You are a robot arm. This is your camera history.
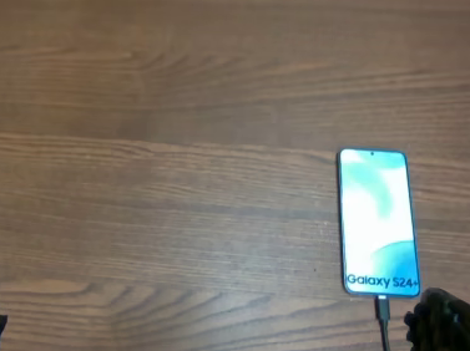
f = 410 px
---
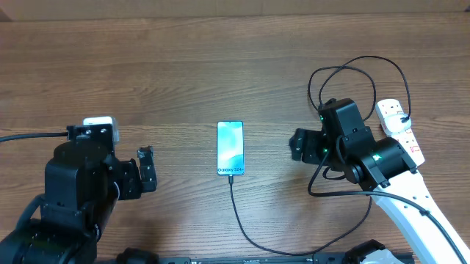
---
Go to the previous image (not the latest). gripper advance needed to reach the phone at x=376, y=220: 29 centimeters.
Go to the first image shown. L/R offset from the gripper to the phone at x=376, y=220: 20 centimeters to the right.
